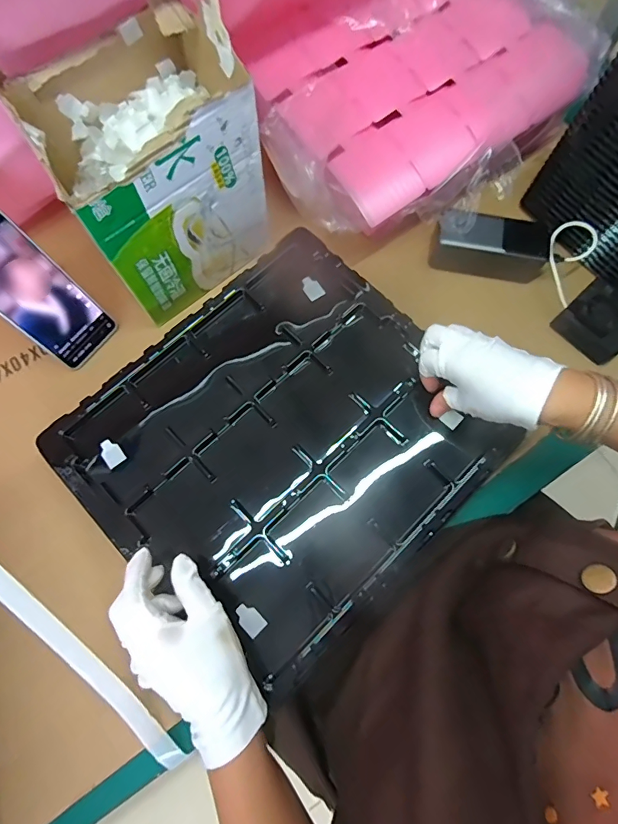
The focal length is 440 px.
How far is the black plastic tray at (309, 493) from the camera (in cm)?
46.0
